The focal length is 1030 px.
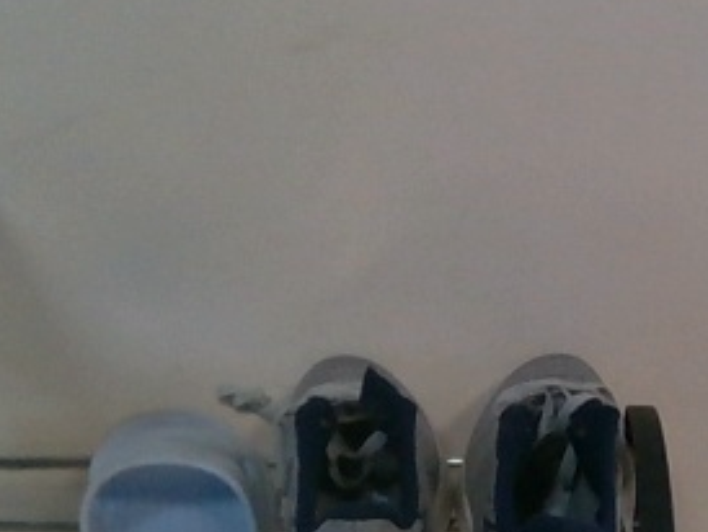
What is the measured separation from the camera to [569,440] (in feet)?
1.613

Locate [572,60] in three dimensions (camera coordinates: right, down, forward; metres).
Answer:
(0.122, -0.114, 0.577)

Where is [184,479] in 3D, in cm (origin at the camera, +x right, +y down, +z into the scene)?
(-8.8, 11.3, 55.4)

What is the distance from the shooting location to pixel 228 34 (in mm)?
600

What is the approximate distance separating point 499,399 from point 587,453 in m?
0.073

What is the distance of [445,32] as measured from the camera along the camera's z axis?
0.582 meters

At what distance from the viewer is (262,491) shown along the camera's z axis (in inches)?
22.81

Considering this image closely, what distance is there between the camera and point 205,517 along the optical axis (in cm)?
55.2

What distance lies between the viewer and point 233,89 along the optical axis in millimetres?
613

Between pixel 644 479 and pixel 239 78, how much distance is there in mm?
316

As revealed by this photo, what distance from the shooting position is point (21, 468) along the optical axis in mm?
732

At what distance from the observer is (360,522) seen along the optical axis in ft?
1.617

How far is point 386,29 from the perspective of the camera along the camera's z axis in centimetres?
58.6

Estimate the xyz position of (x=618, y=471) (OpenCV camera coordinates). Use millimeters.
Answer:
(131, 102, 495)
